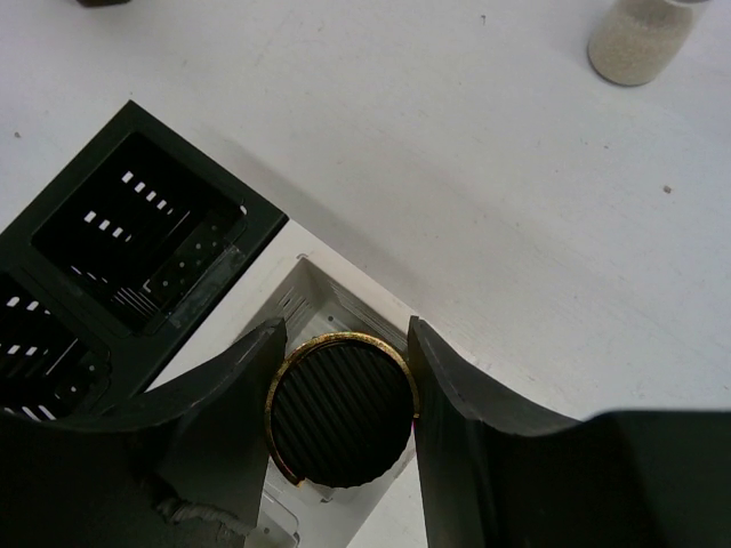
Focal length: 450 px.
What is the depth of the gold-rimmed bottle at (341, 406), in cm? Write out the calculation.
Physical size ≈ 4.0 cm
Edge pixels: (341, 332), (341, 486)
Apparent size = 486 - 332 = 154 px
Depth = focal length · physical size / apparent size = 450 · 4.0 / 154 = 11.7 cm
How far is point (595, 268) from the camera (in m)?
0.329
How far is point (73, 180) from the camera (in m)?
0.219
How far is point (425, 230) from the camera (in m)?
0.341
